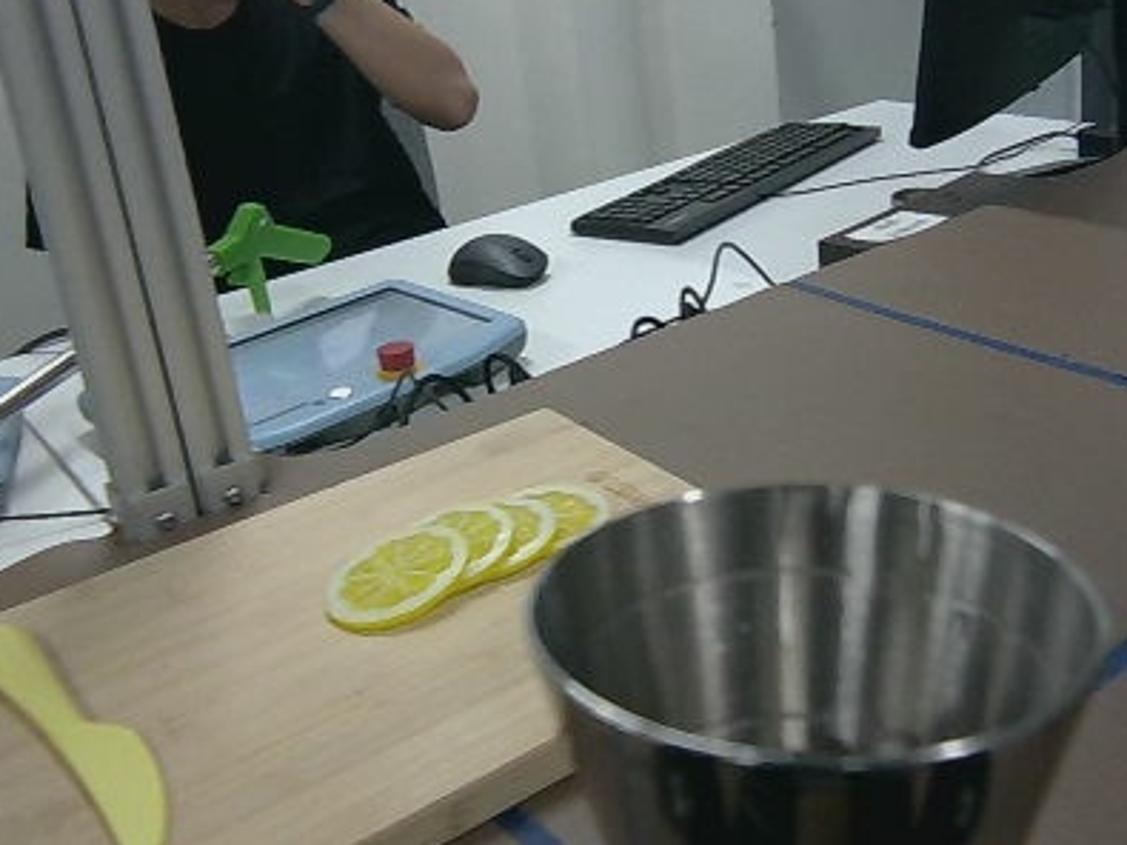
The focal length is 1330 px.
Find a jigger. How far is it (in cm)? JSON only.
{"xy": [823, 689], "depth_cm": 13.5}
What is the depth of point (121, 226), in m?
0.582
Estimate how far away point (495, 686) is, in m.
0.465
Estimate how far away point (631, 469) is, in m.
0.612
